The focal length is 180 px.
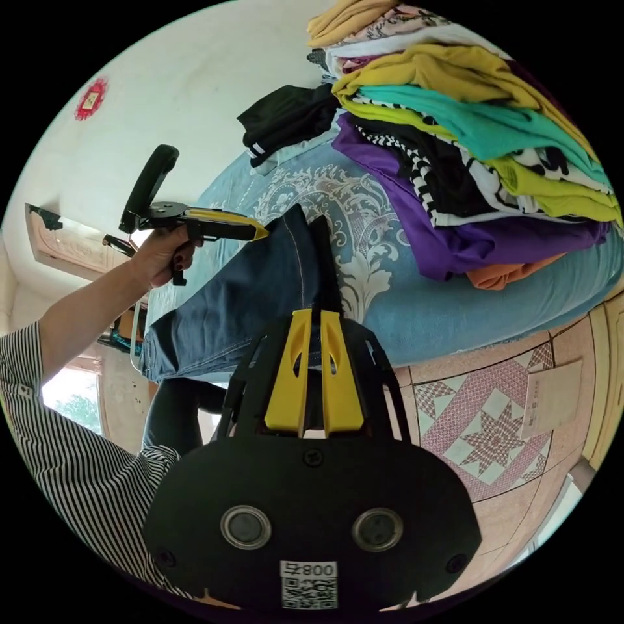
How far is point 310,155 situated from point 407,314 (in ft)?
1.50

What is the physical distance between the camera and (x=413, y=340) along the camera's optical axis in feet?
0.64

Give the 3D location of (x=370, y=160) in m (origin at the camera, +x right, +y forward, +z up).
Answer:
(0.084, 0.206, 0.236)

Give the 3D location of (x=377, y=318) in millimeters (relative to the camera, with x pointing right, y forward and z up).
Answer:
(74, 207, -1)

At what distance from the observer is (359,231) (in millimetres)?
240

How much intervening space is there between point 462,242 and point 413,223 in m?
0.06

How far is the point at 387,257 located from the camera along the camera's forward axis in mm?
209

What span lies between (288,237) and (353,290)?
14.8 cm

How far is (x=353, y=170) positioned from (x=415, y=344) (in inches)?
12.39

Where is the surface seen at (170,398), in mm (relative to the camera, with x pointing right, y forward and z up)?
(-505, 483, -282)

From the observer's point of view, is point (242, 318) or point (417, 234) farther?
point (242, 318)

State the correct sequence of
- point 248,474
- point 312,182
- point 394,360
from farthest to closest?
point 312,182, point 394,360, point 248,474

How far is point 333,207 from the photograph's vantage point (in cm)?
27.9

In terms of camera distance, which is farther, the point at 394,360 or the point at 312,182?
the point at 312,182

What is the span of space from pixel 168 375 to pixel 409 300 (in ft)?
2.42

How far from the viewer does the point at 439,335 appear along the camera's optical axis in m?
0.18

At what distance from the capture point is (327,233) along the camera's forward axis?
0.26 meters

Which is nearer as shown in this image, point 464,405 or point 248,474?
point 248,474

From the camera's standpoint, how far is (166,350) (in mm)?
529

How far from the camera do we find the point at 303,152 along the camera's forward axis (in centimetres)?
37.5

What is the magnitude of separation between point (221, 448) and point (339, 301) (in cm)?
20.3

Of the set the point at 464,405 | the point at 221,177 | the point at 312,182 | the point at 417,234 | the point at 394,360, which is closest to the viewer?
the point at 417,234

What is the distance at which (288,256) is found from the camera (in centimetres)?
27.9
